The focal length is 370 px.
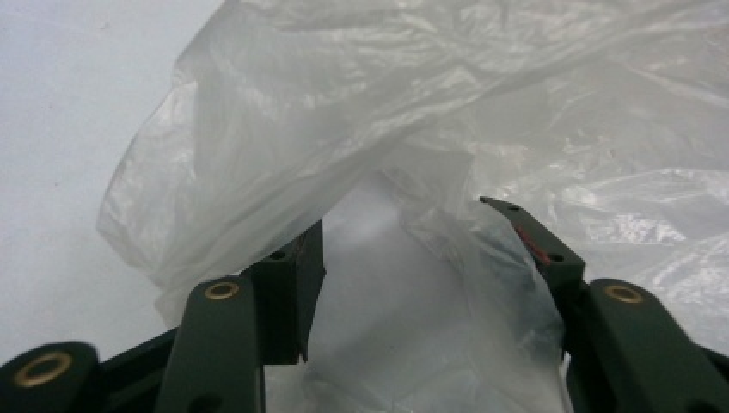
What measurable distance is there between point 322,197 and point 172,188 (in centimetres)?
4.2

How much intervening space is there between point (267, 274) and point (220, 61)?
0.285 feet

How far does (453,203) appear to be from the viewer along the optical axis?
10.5 centimetres

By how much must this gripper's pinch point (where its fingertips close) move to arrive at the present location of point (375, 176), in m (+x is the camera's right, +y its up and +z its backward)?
(-0.001, 0.005, -0.014)

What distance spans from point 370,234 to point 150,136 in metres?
0.072

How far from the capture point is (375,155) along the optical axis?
12.1 cm

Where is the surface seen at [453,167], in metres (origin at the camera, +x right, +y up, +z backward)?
(0.027, 0.012, -0.116)

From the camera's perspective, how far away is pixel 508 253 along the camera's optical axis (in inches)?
3.20

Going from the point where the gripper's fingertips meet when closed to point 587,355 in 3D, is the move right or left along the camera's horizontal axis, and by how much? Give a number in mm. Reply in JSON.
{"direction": "right", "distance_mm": 35}

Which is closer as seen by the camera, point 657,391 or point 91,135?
point 657,391

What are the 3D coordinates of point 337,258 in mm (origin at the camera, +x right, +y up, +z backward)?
(-8, -15, -107)

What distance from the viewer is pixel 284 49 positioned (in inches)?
5.25

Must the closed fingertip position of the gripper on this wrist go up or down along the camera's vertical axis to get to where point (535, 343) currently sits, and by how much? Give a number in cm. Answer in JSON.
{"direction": "down", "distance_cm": 3.3}

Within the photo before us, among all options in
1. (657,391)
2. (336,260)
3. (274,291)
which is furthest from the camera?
(336,260)

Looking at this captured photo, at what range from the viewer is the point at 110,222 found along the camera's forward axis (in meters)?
0.097

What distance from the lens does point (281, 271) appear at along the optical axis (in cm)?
7.5

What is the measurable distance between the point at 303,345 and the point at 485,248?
46mm

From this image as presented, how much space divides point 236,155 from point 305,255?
47 millimetres

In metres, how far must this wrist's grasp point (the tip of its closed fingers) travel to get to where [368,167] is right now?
0.015

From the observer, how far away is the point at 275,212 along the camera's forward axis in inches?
4.22

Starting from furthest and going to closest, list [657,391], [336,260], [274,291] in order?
[336,260], [274,291], [657,391]

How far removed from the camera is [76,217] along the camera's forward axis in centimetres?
11.7

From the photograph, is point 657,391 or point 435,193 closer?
point 657,391

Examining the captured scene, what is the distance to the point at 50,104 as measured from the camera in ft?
0.433

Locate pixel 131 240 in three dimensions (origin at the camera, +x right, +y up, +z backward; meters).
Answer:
(-0.061, -0.009, -0.096)

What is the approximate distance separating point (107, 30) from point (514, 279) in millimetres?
168

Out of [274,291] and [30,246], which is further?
[30,246]
